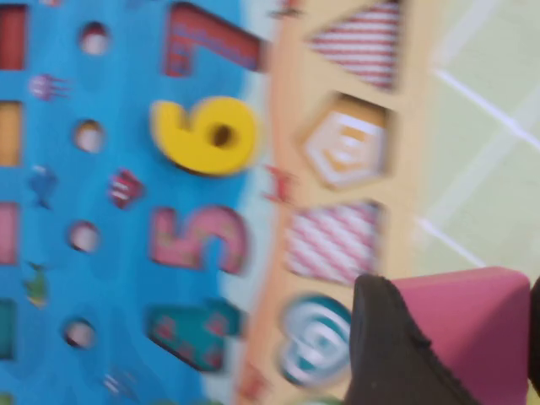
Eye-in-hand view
Quick one: depth of the board at (278, 153) (metres)?
0.200 metres
